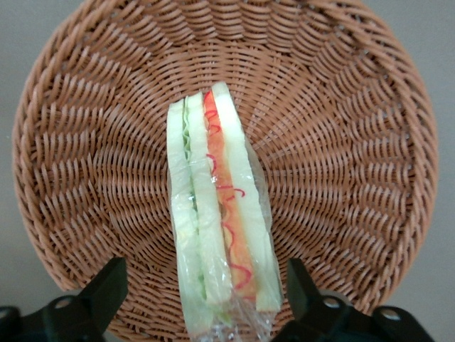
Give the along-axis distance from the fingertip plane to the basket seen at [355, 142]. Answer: 6.4 cm
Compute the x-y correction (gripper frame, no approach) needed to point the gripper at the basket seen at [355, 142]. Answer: Right 11.2 cm and up 6.8 cm
